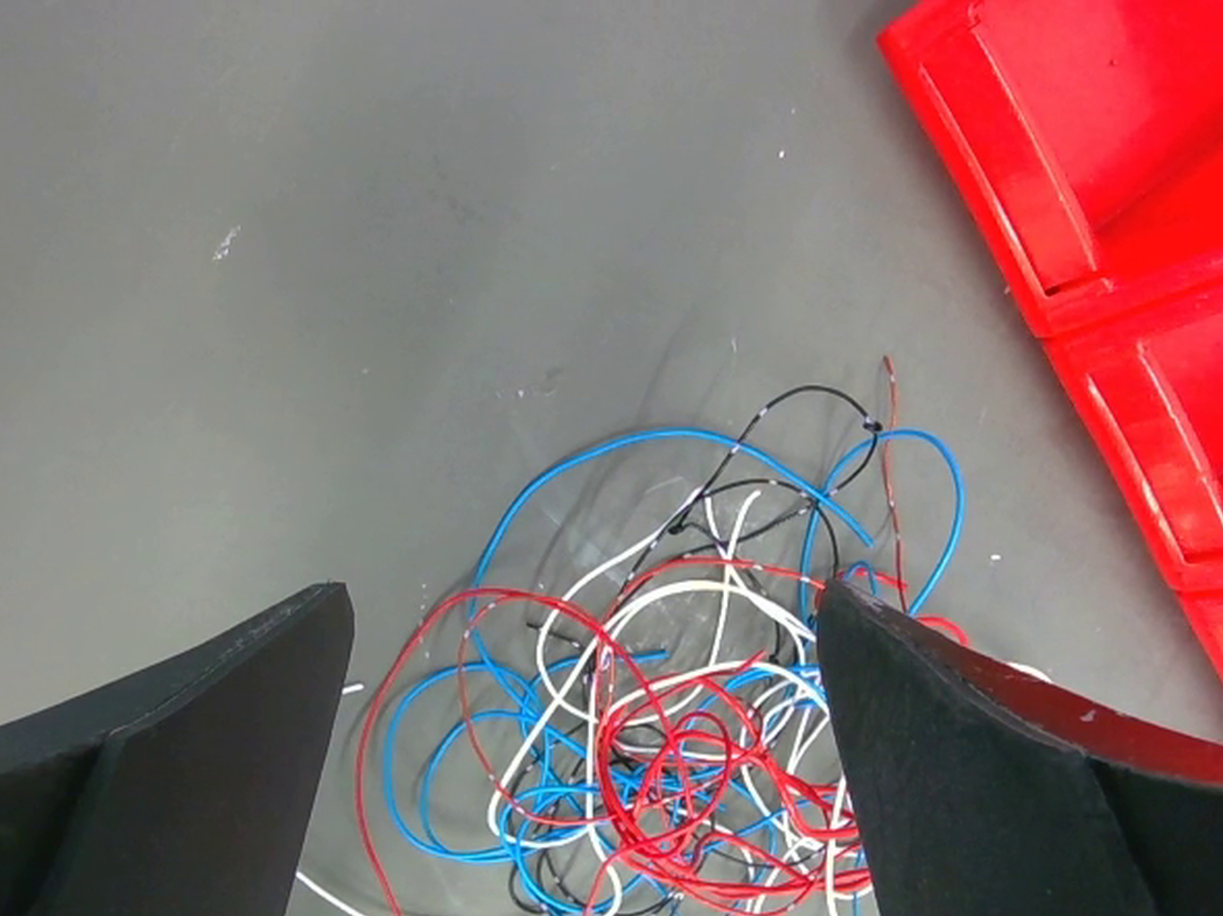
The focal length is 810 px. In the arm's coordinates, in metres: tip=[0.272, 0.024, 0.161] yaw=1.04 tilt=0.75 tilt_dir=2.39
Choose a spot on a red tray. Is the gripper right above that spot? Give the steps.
Red tray: pixel (1070, 115)
Going straight down, the gripper lands at: (501, 497)
Offset right in the picture ~ 0.213 m
Offset up in the picture ~ 0.138 m
Picture right, in the arm's axes = (cos(yaw), sin(yaw)) = (cos(1.04), sin(1.04)) = (0.506, 0.862)
Picture up, in the arm's axes = (-sin(yaw), cos(yaw)) = (-0.862, 0.506)
Move = offset right * picture right + offset up * picture up = 0.213 * (0.506, 0.862) + 0.138 * (-0.862, 0.506) = (-0.011, 0.253) m
Target = tip + move = (0.272, 0.024) + (-0.011, 0.253) = (0.261, 0.277) m
Distance to move = sqrt((-0.011)**2 + 0.253**2) = 0.253 m
Lined up (within 0.02 m)? 0.253 >= 0.02, so no
